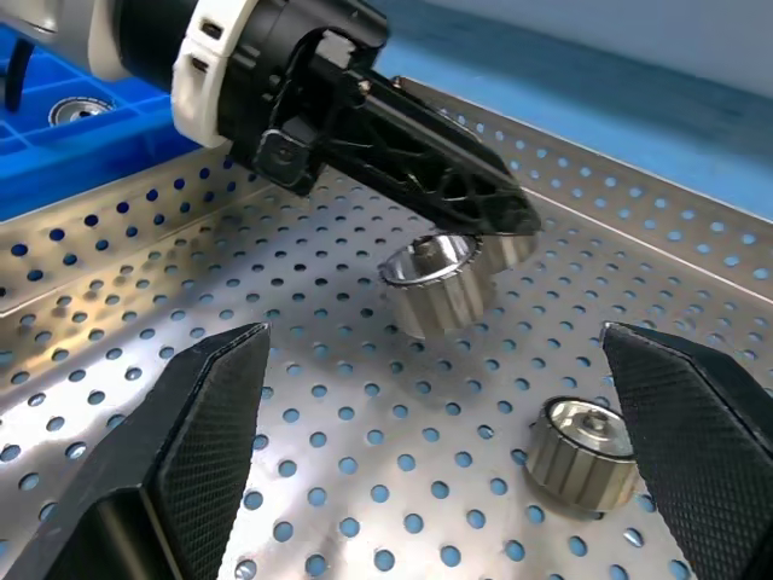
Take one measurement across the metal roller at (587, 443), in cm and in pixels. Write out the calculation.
True span ≈ 3.4 cm
Edge pixels: (570, 504), (599, 405)
Apparent span = sqrt((599 - 570)^2 + (504 - 405)^2) = 103 px
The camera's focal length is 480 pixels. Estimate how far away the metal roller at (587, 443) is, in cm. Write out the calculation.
Distance = focal length * true span / apparent span = 480 * 3.4 / 103 = 15.8 cm
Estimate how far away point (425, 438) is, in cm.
17.9
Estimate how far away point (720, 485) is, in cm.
6.5
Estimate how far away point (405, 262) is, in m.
0.157
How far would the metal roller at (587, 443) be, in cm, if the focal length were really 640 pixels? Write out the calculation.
Distance = focal length * true span / apparent span = 640 * 3.4 / 103 = 21.1 cm
